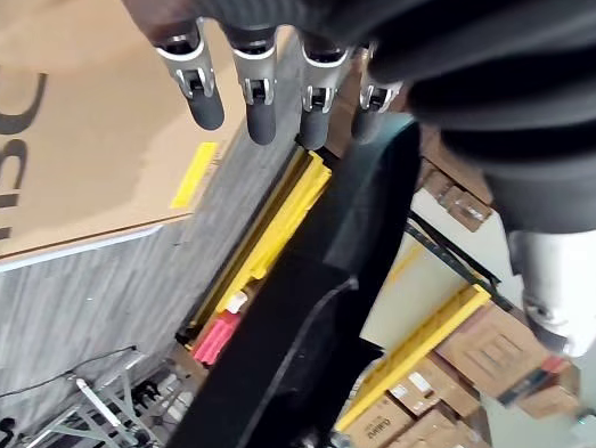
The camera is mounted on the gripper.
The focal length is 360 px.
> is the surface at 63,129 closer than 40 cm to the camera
yes
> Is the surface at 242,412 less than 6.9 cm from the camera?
no
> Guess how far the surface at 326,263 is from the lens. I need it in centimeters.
Around 19.3 cm.
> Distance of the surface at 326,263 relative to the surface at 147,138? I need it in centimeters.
Somewhere around 24.2 cm.
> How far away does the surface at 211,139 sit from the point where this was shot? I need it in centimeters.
The depth is 43.7 cm.
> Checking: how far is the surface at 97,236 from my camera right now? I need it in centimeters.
The depth is 38.3 cm.
